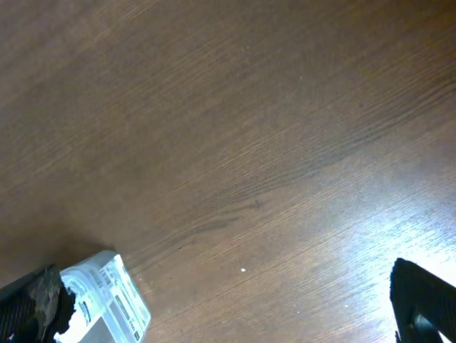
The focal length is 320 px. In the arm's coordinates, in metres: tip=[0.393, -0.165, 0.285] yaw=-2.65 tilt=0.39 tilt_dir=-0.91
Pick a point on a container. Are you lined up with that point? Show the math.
Container: at (112, 318)
Going straight down, the gripper lands at: (232, 182)
Error right in the image ≈ -0.118 m
Error up in the image ≈ -0.131 m
Image right, in the arm's axes = (cos(yaw), sin(yaw)) = (cos(-2.65), sin(-2.65)) = (-0.882, -0.472)
Image up, in the arm's axes = (-sin(yaw), cos(yaw)) = (0.472, -0.882)
Move = error right × image right + error up × image up = -0.118 × (-0.882, -0.472) + (-0.131) × (0.472, -0.882) = (0.042, 0.171) m
Goal = tip + move = (0.393, -0.165) + (0.042, 0.171) = (0.435, 0.006) m
Distance to move = √(0.042² + 0.171²) = 0.176 m
Lined up (within 0.02 m)? 0.176 ≥ 0.02, so no
